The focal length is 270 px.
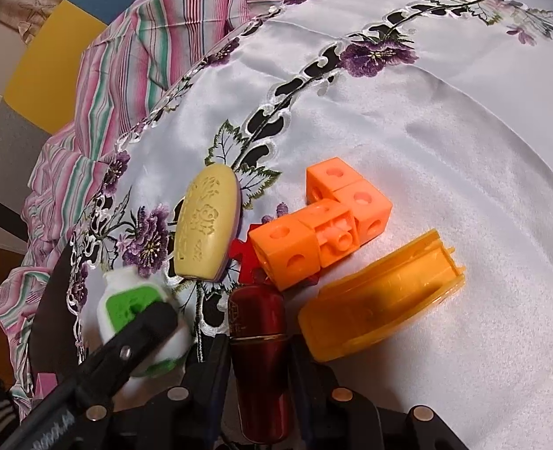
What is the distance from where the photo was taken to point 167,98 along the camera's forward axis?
1.000ft

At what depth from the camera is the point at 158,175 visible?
9.23 inches

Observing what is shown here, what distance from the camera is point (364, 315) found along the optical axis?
0.102 metres

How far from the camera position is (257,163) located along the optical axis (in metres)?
0.177

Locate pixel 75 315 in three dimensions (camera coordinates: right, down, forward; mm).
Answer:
(-252, 103, 258)

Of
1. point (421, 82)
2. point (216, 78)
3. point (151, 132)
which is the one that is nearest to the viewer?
point (421, 82)

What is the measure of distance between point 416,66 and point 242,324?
189 mm

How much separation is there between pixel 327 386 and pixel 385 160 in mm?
111

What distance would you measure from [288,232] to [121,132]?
0.518 meters

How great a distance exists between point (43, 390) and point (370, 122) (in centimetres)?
47.4

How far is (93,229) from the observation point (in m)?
0.274

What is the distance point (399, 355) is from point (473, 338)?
33 mm

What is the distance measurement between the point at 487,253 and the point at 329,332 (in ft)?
0.255

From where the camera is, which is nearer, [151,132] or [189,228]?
[189,228]

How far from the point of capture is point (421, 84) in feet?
0.444

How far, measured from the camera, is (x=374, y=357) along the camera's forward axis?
0.100m

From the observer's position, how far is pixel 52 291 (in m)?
0.347

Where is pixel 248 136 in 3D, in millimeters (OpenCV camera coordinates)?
(-20, -66, 193)

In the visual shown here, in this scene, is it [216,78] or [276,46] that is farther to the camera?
[216,78]

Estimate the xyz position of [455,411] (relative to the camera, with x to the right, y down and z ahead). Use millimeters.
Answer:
(74, 69, 71)

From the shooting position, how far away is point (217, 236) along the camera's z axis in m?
0.146

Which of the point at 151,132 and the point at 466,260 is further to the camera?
the point at 151,132

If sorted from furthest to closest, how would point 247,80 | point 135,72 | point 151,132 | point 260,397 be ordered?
point 135,72 → point 151,132 → point 247,80 → point 260,397
